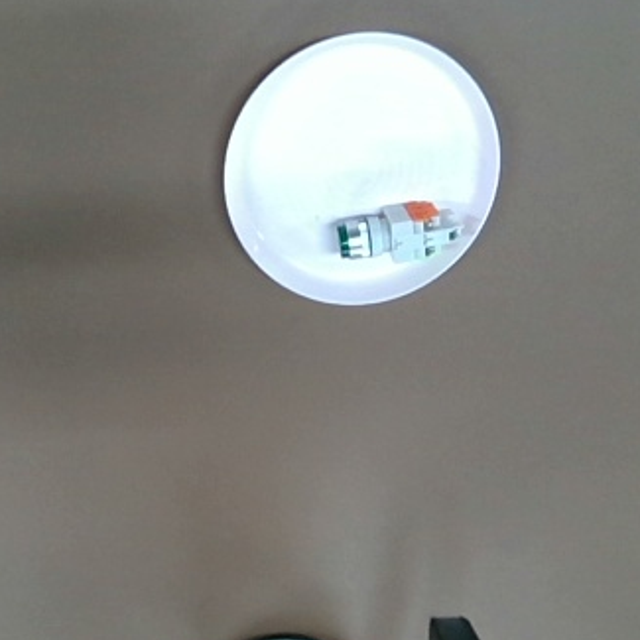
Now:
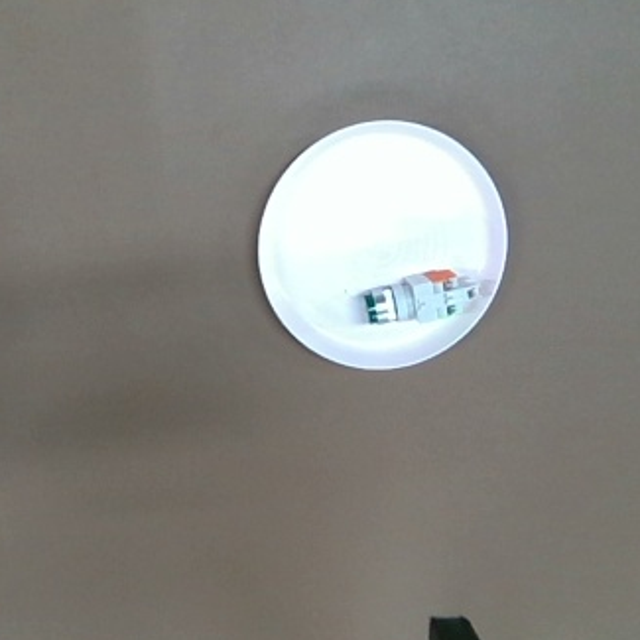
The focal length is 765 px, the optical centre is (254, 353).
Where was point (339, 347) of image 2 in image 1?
[308, 278]
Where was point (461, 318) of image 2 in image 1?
[440, 257]
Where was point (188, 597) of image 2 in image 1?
[137, 509]
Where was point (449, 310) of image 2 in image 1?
[428, 251]
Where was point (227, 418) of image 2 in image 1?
[182, 342]
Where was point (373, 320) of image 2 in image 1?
[345, 254]
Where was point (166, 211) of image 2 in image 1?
[120, 118]
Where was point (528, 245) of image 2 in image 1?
[521, 179]
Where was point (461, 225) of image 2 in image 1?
[451, 154]
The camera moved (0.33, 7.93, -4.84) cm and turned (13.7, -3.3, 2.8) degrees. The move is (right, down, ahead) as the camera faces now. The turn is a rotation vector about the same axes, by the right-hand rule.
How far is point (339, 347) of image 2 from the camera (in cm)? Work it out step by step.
In image 1: (308, 278)
Lens distortion: small
With the camera's turn undone = (308, 278) rotated by (-13.7, 3.3, -2.8) degrees = (354, 458)
Disparity in y = 458 − 347 = 111 px
Pixels from centre = 458 − 353 = 105 px
Depth = (focal length × move down − pixels from centre × move ahead) / disparity = (765 × 7.93 − 105 × (-4.84)) / 111 = (6066.45 − (-508.2)) / 111 = 6574.65 / 111 = 59.2 cm
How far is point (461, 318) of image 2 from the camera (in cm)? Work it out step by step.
In image 1: (440, 257)
Lens distortion: small
With the camera's turn undone = (440, 257) rotated by (-13.7, 3.3, -2.8) degrees = (486, 430)
Disparity in y = 430 − 318 = 112 px
Pixels from centre = 430 − 353 = 77 px
Depth = (focal length × move down − pixels from centre × move ahead) / disparity = (765 × 7.93 − 77 × (-4.84)) / 112 = (6066.45 − (-372.68)) / 112 = 6439.13 / 112 = 57.5 cm
